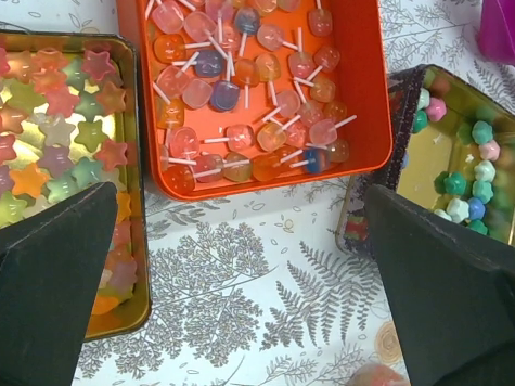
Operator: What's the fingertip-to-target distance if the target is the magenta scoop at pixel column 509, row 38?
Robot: Distance is 391mm.
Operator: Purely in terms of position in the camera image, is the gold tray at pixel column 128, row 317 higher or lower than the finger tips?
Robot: The gold tray at pixel column 128, row 317 is lower in the camera image.
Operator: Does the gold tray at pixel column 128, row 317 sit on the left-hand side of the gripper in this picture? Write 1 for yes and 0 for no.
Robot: 1
